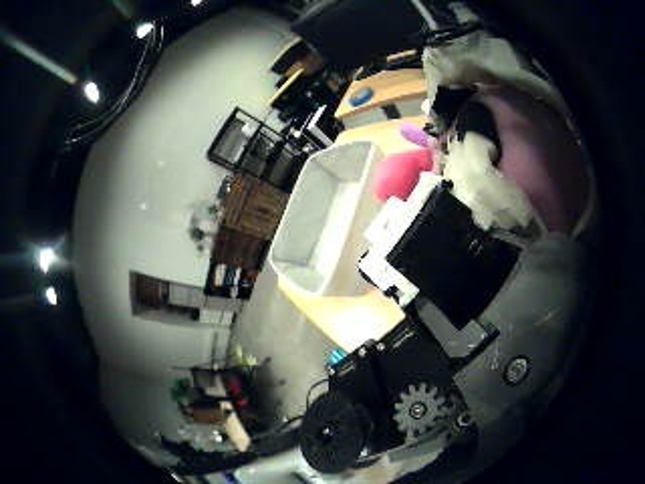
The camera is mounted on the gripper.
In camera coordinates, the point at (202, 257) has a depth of 200.4 cm.
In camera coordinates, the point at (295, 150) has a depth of 267.7 cm.
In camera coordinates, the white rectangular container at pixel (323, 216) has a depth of 51.8 cm.
